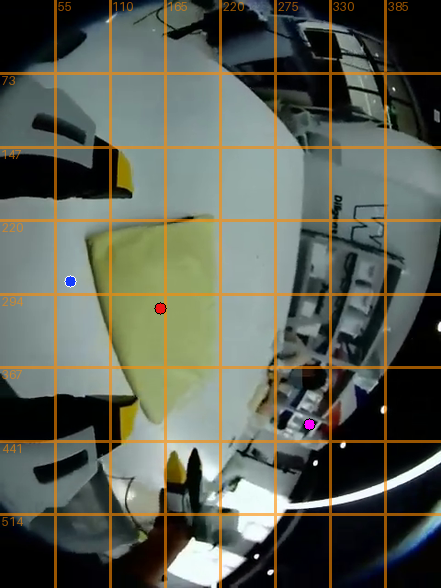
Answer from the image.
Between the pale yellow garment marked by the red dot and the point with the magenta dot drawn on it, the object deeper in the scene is the point with the magenta dot drawn on it.
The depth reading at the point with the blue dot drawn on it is 15.6 cm.
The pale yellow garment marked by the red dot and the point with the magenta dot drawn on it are 506.0 cm apart.
